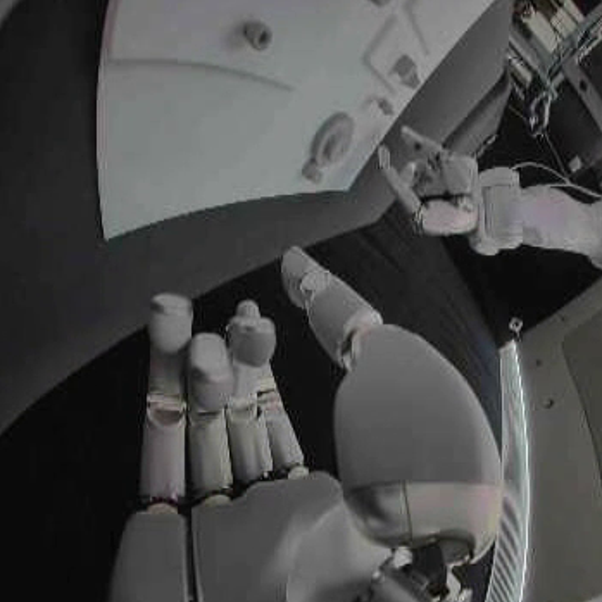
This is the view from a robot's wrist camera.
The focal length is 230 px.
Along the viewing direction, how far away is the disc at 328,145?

around 25.9 centimeters

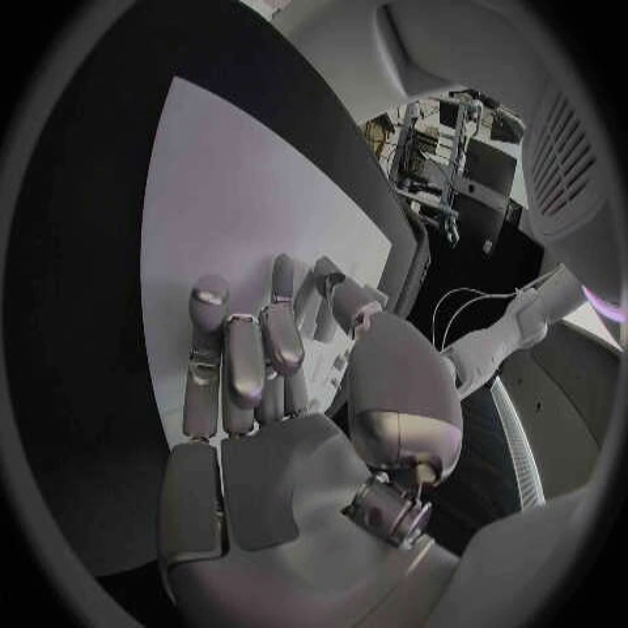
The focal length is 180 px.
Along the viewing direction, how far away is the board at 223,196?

around 8.5 centimeters

